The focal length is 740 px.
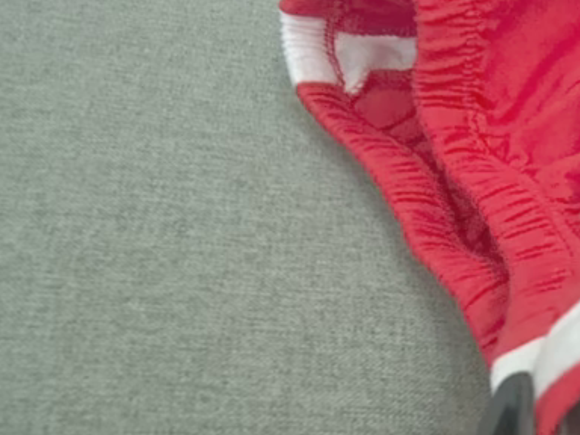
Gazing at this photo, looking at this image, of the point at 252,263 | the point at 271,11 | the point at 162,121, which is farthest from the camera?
the point at 271,11

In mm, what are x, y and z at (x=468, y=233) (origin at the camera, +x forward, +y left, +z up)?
(170, -40, -3)

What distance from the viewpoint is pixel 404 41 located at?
0.21 metres

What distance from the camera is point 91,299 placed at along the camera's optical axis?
0.16 m

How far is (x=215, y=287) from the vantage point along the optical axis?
0.542ft

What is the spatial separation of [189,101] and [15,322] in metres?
0.08

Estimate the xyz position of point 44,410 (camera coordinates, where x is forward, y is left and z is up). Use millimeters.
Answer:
(145, 42, -34)

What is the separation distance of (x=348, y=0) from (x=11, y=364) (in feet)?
0.40

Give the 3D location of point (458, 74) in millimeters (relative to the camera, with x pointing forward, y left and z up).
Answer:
(185, -40, 36)

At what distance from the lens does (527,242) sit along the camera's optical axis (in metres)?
0.15

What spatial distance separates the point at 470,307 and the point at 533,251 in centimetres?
1.8

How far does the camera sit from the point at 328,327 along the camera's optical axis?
158 millimetres

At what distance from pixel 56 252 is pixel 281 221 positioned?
45mm

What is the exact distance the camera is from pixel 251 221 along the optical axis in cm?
18.0

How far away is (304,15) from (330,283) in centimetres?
7.7

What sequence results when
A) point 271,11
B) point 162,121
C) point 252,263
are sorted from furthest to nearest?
1. point 271,11
2. point 162,121
3. point 252,263

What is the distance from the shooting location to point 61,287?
16.4cm

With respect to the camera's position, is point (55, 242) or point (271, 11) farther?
point (271, 11)

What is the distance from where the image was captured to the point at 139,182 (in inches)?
7.39

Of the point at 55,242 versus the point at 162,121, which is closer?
the point at 55,242

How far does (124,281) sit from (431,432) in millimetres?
69

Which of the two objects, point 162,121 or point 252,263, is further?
point 162,121

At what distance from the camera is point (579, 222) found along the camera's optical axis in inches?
6.04
